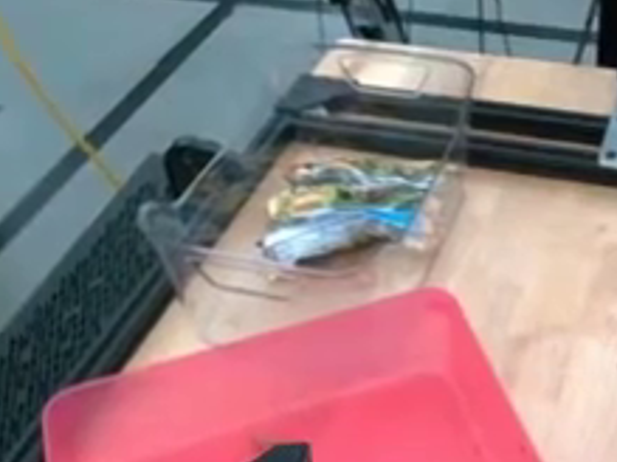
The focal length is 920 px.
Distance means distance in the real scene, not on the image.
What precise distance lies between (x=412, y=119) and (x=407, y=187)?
105mm

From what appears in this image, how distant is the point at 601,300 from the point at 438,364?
0.137m

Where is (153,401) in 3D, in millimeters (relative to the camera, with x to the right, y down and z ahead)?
(-92, 105, 572)

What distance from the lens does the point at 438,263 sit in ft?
2.275

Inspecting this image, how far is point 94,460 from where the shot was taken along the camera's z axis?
57.4cm

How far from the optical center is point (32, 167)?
2438mm

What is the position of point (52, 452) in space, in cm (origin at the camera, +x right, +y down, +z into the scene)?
(-14.0, 12.4, 52.7)

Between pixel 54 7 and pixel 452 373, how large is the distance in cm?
278.9

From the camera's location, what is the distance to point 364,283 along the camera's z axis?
67.0cm

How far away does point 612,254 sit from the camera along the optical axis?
2.199 ft

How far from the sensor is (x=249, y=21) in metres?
2.857

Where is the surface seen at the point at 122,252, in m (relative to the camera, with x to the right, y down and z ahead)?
(-0.227, 0.029, 1.201)

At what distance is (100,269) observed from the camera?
118.3cm

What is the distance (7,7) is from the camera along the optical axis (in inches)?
124.40

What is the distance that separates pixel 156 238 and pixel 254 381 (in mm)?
119

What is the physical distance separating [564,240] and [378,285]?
0.500ft

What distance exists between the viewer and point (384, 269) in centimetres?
67.5

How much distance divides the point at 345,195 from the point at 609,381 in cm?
25.9
